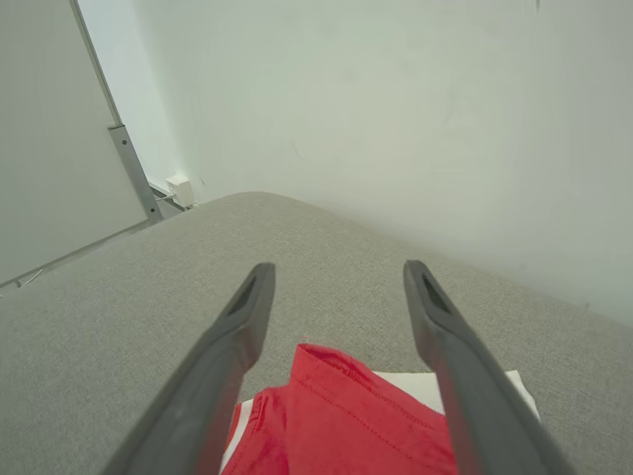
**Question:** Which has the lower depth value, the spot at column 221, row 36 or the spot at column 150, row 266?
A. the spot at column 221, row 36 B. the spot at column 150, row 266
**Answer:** B

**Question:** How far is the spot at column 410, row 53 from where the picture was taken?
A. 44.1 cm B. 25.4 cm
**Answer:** A

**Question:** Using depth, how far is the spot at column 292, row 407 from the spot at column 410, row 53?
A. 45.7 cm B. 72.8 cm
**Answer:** A

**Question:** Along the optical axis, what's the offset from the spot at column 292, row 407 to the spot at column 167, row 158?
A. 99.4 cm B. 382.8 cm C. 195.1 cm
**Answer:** A

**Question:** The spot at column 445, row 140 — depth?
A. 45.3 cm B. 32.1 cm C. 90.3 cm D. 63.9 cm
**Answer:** A

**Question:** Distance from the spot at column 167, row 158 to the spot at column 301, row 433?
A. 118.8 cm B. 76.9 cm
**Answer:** A

